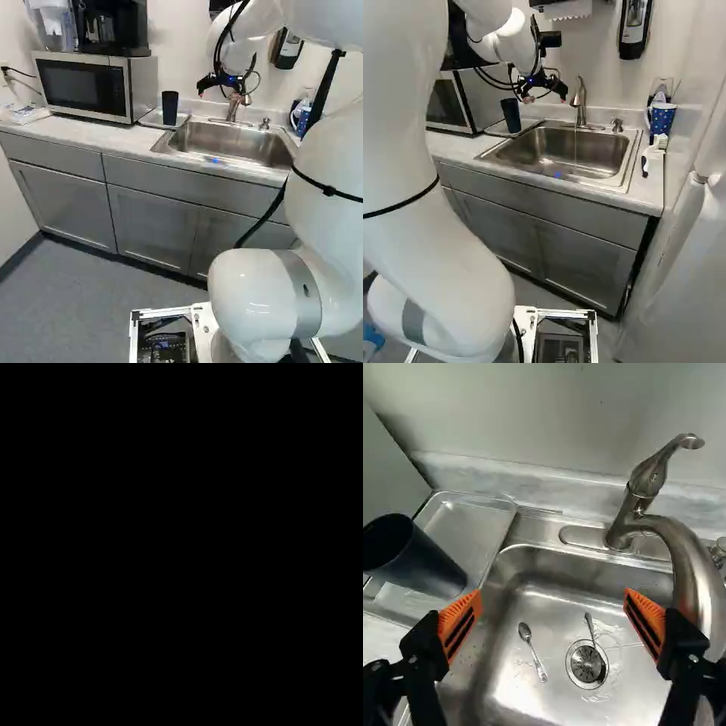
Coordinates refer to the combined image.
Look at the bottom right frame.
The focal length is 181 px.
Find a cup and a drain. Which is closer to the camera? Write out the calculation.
Cup: at (409, 557), depth ≈ 23.0 cm
Drain: at (588, 664), depth ≈ 48.3 cm
Compare the depths: 23.0 < 48.3
Closer to the camera: cup
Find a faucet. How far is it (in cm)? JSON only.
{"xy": [688, 568], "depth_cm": 16.6}
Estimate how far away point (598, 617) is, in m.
0.531
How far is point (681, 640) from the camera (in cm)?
10.8
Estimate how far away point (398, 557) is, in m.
0.218
